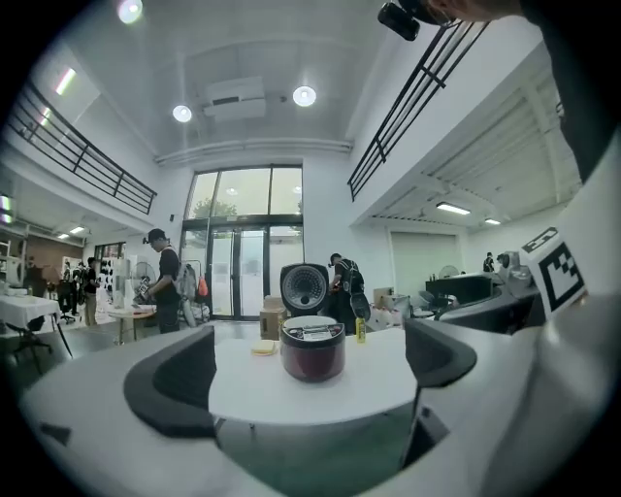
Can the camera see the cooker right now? Yep
